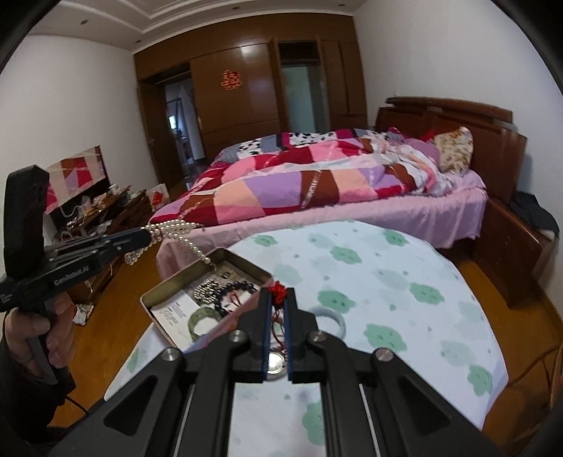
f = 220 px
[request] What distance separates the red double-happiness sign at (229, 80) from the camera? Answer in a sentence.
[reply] I'd say 2491 mm.
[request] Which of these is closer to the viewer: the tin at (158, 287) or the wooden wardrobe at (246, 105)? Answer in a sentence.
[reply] That would be the tin.
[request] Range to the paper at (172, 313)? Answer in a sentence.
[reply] Its depth is about 341 mm.
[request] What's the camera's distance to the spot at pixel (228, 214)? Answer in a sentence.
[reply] The depth is 922 mm.
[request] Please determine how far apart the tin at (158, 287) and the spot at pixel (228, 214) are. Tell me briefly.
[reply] Best guess: 615 mm.
